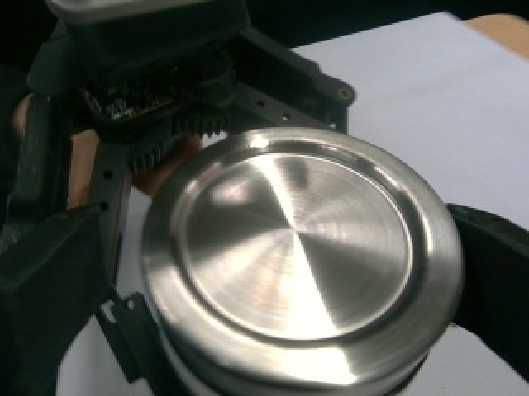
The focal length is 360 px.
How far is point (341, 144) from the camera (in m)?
0.087
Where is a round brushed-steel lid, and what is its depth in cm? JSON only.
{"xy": [301, 249], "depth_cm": 7.4}
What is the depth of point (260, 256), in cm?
7.4
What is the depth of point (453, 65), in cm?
40.5
